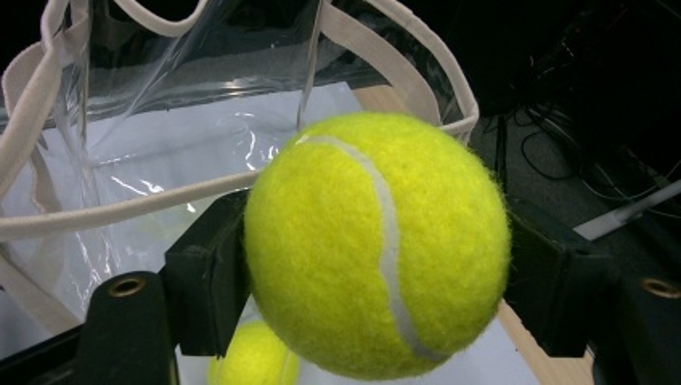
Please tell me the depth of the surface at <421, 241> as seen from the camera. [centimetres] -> 6.4
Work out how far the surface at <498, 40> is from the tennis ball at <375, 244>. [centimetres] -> 149.8
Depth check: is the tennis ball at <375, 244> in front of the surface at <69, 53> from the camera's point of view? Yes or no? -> Yes
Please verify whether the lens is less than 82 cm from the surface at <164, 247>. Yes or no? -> Yes
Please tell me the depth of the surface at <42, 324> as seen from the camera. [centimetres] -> 16.0
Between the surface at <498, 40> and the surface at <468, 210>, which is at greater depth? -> surface at <498, 40>
